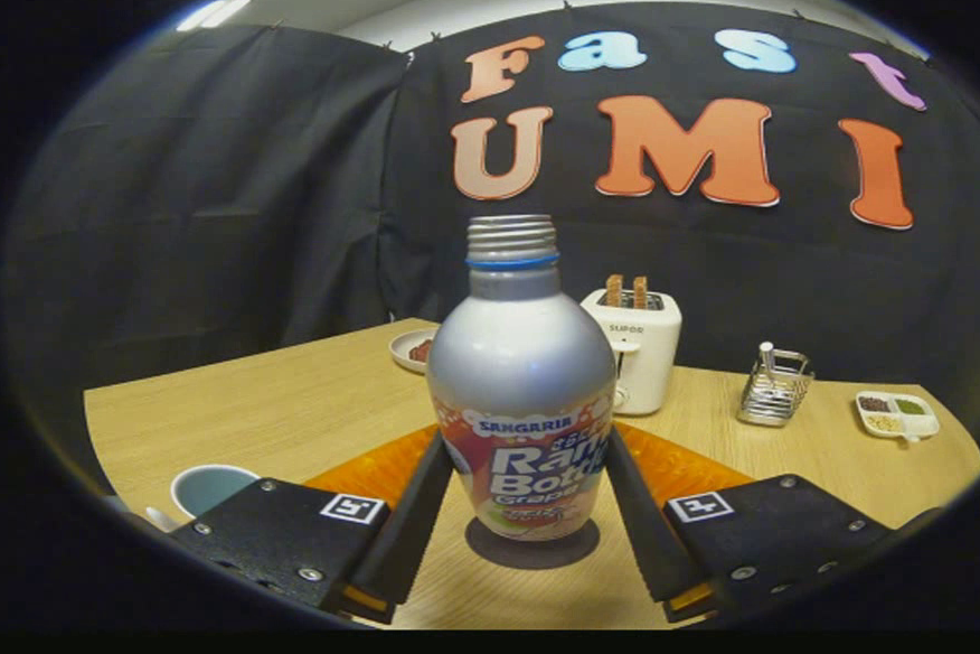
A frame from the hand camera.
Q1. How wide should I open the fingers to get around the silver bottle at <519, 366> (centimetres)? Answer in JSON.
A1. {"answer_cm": 6.1}

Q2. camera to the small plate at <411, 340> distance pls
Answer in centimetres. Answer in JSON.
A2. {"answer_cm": 71.7}

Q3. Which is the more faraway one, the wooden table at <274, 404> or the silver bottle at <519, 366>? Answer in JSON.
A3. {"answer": "wooden table"}

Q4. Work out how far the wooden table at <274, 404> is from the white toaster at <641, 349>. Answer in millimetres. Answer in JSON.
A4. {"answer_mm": 510}

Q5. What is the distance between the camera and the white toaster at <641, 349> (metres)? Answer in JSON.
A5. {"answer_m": 0.436}

